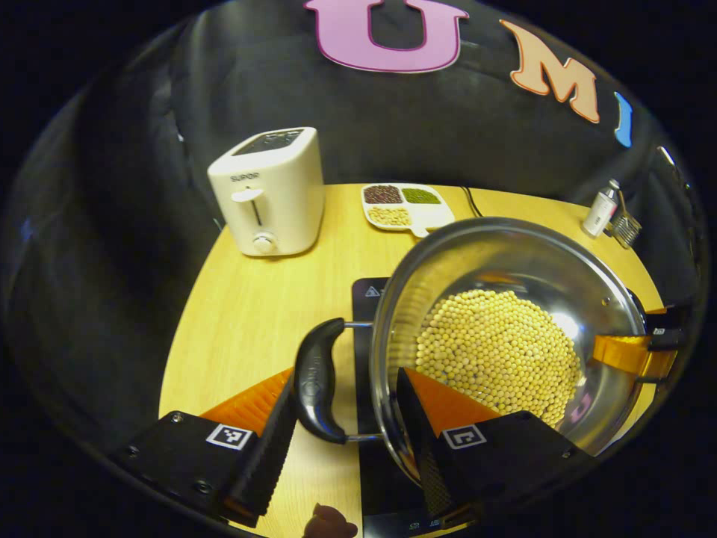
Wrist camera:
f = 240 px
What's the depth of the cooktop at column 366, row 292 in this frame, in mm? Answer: The camera is 236 mm from the cooktop at column 366, row 292.
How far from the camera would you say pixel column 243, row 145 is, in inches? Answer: Around 11.3 in.
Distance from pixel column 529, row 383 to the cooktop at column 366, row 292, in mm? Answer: It's about 189 mm.
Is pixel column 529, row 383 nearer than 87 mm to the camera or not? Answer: nope
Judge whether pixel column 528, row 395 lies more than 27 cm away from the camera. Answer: nope
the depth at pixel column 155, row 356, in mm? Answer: About 340 mm from the camera.
